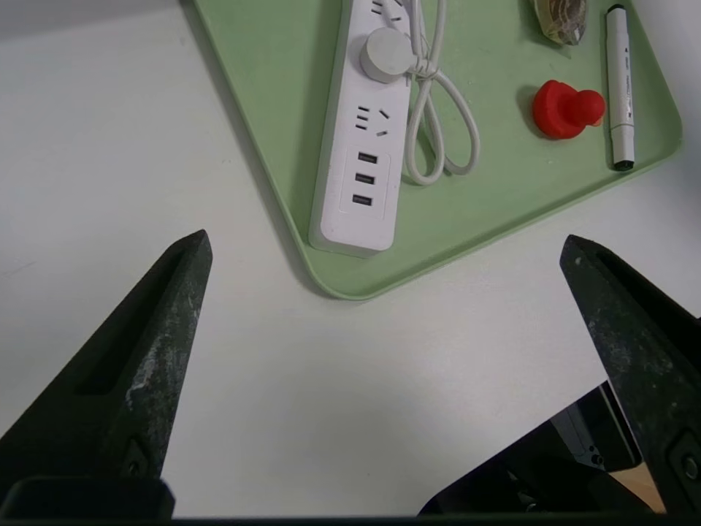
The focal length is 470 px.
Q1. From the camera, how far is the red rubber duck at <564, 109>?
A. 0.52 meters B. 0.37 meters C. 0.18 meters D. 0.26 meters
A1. B

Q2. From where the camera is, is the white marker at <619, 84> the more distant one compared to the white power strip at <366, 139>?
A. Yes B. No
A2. A

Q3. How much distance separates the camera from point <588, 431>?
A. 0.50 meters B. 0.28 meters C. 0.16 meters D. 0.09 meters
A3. A

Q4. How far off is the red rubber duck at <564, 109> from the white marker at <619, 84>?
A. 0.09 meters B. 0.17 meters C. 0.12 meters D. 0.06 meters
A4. A

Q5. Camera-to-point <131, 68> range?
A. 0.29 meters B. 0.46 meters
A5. A

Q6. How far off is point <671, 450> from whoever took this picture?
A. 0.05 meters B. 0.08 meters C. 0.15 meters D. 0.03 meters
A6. B

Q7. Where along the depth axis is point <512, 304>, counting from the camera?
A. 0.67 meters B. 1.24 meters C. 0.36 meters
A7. C

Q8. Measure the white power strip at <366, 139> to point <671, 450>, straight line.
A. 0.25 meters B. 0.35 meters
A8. A

